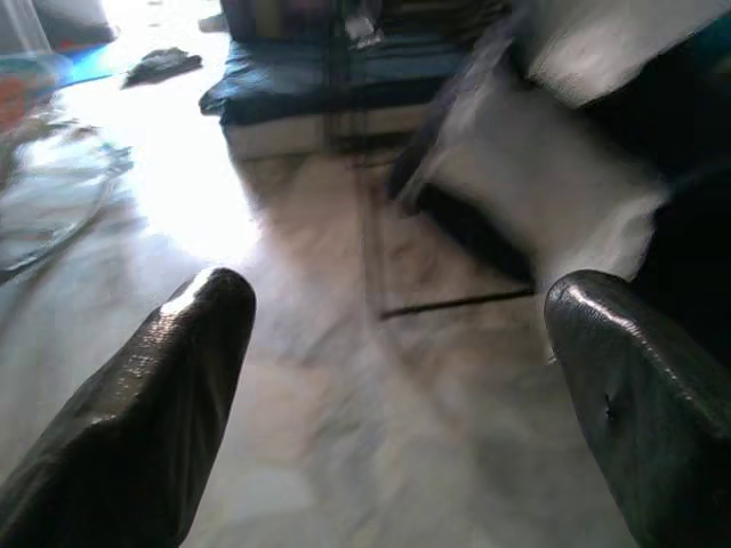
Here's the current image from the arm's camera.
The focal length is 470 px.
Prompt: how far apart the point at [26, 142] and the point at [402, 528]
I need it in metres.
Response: Estimated: 1.218 m.

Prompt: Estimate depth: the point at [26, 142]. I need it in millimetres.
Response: It's roughly 1121 mm from the lens.

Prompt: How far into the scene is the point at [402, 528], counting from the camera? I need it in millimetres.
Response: 749 mm from the camera.

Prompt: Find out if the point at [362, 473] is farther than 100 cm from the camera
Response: No.

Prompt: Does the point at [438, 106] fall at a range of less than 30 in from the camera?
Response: Yes.

